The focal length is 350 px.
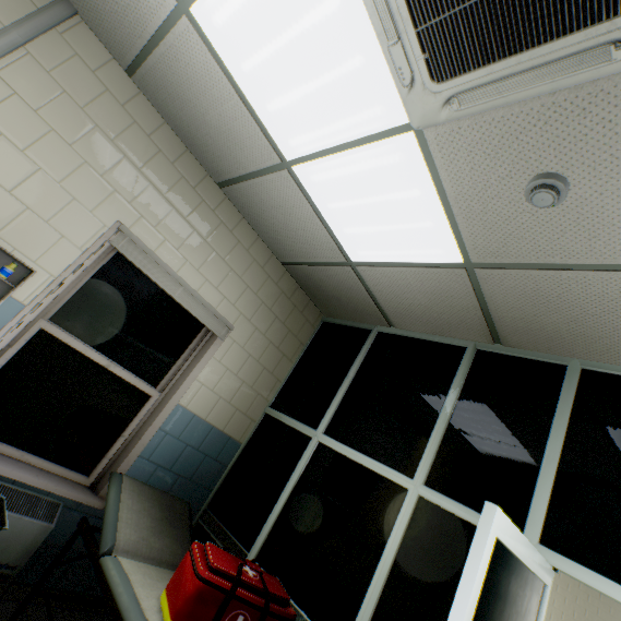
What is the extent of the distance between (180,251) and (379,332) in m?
2.09

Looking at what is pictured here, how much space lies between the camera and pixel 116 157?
2576 mm

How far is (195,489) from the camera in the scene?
11.0ft

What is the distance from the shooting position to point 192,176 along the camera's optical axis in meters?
2.99

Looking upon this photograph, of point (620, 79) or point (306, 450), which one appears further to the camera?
point (306, 450)

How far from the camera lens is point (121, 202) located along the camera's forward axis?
8.65ft

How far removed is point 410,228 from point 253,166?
1.27 meters

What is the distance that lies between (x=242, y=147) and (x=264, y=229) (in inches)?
35.5

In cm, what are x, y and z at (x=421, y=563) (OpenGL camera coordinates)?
(70, -159, -224)

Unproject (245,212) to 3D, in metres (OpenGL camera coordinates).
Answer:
(-0.61, 0.93, -3.25)

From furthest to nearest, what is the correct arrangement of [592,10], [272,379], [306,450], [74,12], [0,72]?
[272,379] → [306,450] → [74,12] → [0,72] → [592,10]

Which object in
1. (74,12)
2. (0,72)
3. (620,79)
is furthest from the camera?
(74,12)

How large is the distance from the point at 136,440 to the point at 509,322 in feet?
10.1

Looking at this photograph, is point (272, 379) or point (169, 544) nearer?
point (169, 544)

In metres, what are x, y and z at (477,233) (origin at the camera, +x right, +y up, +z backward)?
(0.98, 0.46, -2.04)

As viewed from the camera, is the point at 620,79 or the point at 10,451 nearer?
the point at 620,79

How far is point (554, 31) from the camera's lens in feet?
3.69

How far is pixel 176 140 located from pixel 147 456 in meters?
2.67

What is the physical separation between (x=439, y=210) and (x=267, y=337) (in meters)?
2.26

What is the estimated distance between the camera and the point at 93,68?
2415 millimetres

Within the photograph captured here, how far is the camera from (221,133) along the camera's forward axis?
2.52 m

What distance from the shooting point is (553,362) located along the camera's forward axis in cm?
256

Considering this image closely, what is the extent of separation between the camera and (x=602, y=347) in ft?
7.41
